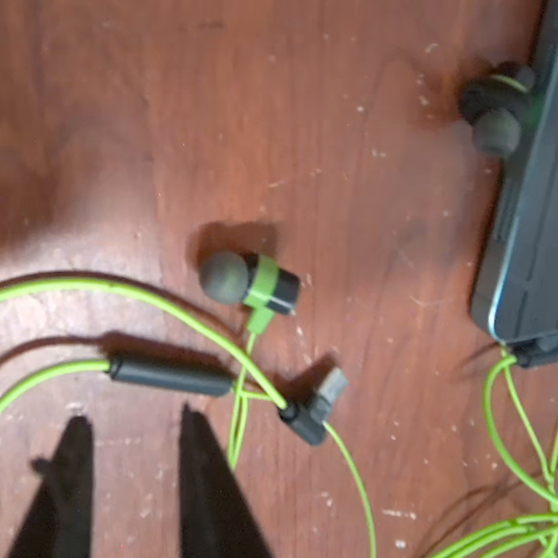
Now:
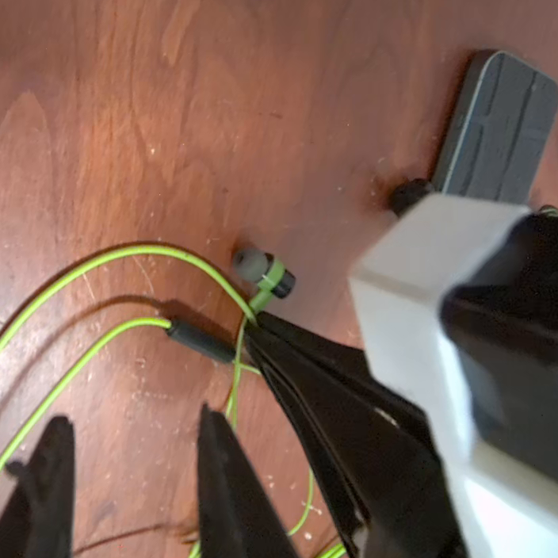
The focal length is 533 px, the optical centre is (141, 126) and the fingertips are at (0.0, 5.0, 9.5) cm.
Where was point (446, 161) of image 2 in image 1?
[556, 21]
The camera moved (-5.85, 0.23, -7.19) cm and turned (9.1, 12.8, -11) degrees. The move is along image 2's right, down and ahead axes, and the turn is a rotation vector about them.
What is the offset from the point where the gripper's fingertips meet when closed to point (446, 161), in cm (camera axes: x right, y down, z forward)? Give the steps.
Same point in image 1: (556, 21)
Lens distortion: small
Corrected for the turn = (556, 21) rotated by (-9.1, -12.8, 11) degrees = (392, 174)
Shift in x = 392 − 446 = -54 px
Pixels from centre = 392 − 141 = 251 px
Depth = (focal length × move right − pixels from centre × move ahead) ÷ shift = (533 × (-5.85) − 251 × (-7.19)) ÷ (-54) = (-3118.05 − (-1804.69)) ÷ (-54) = -1313.36 ÷ (-54) = 24.3 cm
Right of the camera = (x − centre x) × depth ÷ focal length = (446 − 141) × 24.3 ÷ 533 = 13.9 cm
Down from the camera = (y − centre y) × depth ÷ focal length = (161 − 126) × 24.3 ÷ 533 = 1.6 cm
From the fingertips = (right, down, depth) − fingertips = (13.9, 1.6, 24.3) − (0.0, 5.0, 9.5) = (13.9, -3.4, 14.8) cm
Would closing now pinch that exact spot? no
